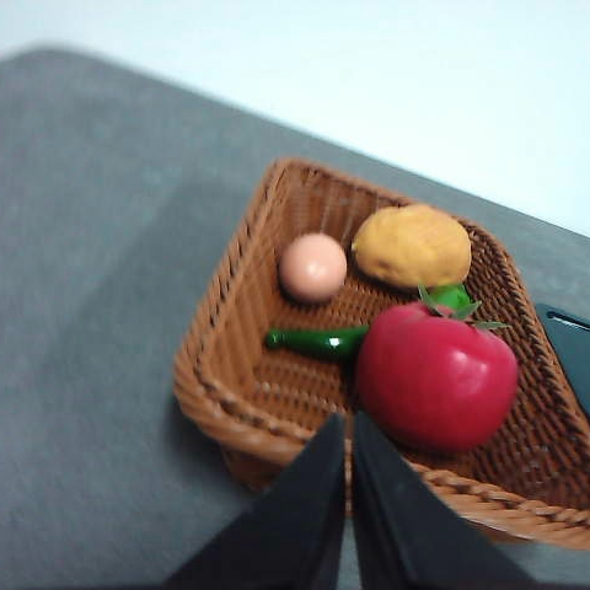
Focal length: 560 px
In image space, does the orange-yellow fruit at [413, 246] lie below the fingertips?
No
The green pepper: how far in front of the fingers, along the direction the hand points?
17.8 cm
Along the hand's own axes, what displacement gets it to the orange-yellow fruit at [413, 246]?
4.4 cm to the right; 3.2 cm down; 26.7 cm forward
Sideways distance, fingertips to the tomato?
3.9 cm to the right
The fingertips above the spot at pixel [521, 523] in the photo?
Yes
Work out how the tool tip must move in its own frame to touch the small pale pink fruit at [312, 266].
2.3 cm to the left; 3.1 cm down; 22.1 cm forward
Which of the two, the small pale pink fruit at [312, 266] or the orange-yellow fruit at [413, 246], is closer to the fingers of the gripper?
The small pale pink fruit
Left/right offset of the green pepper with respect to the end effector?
1.9 cm to the left
